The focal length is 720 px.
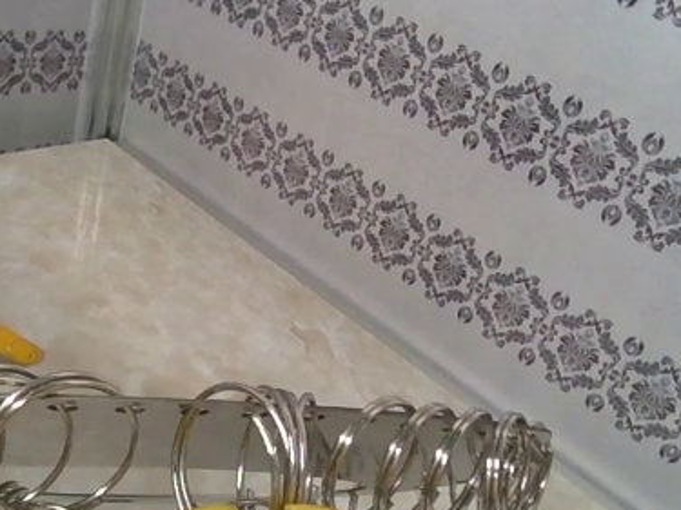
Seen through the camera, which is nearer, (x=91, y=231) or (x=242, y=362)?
(x=242, y=362)

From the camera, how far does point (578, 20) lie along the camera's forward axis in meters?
0.52

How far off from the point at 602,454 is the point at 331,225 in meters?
0.30

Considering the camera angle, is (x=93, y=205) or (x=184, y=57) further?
(x=184, y=57)

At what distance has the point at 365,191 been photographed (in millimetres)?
650

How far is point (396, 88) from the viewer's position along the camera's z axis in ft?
2.00

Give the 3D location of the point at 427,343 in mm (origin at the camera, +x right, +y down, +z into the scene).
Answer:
(75, 78, 639)

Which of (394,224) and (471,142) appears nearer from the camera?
(471,142)

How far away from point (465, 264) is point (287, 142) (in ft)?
0.69

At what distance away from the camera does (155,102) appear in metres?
0.79

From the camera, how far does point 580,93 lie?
528 mm

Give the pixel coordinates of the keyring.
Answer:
(137, 440)

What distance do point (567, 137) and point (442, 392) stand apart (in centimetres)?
21.7

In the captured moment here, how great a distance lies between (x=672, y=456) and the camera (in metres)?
0.54

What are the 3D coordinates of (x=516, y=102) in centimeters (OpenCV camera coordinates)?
(13.1, -11.4, 55.6)

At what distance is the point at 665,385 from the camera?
0.54 m

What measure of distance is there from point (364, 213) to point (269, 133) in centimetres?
13.0

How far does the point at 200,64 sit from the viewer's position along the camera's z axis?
2.412 feet
